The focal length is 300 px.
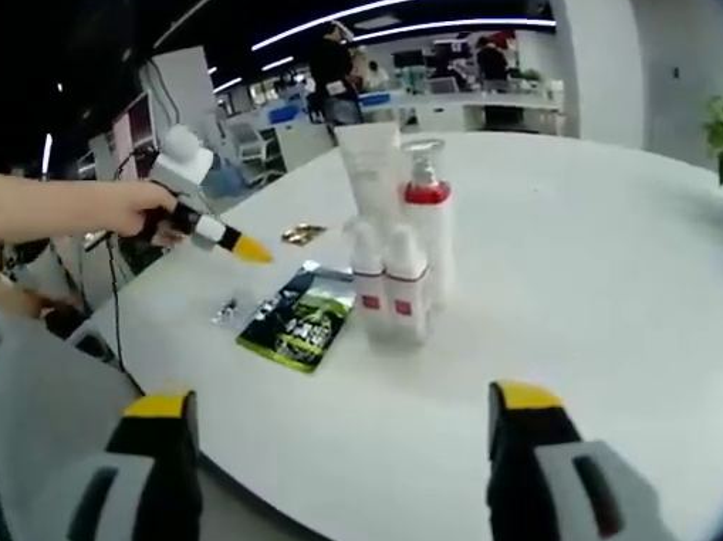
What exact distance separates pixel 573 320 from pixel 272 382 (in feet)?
0.995

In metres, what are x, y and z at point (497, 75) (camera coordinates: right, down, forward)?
(1.833, -2.497, 2.981)

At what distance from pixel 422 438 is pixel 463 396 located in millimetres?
48

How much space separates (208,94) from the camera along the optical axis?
3.655 meters

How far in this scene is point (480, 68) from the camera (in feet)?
10.085

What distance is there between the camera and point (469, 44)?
3401 millimetres

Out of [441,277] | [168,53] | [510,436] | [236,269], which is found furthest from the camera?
[168,53]

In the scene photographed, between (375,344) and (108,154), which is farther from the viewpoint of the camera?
(108,154)

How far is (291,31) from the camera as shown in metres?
3.602

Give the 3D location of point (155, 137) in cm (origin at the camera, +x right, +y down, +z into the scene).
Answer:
(-45.8, -29.7, 50.0)

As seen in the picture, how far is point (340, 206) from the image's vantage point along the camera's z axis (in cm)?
57.3

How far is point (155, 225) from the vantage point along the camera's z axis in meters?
0.292

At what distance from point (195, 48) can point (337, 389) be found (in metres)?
5.409

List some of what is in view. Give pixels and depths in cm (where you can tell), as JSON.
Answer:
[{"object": "white table", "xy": [601, 331]}, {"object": "small clear sachet", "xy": [229, 310]}, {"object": "red collar", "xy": [428, 192], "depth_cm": 23.8}, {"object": "tall tube", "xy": [371, 168], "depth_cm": 25.1}]

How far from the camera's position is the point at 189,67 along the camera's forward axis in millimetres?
3284

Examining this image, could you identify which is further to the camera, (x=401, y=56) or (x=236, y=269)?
(x=401, y=56)

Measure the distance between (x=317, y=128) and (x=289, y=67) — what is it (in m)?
2.569

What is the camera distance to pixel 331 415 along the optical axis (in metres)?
0.223
